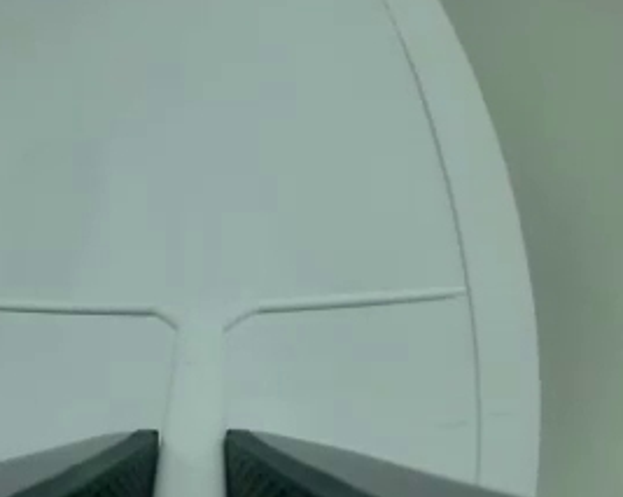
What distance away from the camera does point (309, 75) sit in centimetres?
51.2

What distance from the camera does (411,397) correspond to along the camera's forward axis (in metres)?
0.456

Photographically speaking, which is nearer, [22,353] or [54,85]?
[22,353]

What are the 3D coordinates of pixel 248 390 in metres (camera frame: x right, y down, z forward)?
(-0.076, 0.190, 0.447)

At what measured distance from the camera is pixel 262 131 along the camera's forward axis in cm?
49.6

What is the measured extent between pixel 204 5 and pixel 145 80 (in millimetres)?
177

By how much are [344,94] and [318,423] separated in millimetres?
456

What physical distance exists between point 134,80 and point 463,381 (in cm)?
66.8

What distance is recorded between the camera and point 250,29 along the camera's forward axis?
1.714ft

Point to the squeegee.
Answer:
(190, 355)

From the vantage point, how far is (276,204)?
1.581 feet

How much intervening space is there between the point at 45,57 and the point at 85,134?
23.6 cm

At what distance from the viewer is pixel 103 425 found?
42.5 centimetres

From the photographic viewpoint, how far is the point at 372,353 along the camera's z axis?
1.515ft

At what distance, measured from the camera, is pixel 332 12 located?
20.96 inches

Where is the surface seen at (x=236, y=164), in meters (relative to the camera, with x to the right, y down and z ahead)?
(-0.102, -0.120, 0.487)

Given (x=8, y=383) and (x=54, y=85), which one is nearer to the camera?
(x=8, y=383)
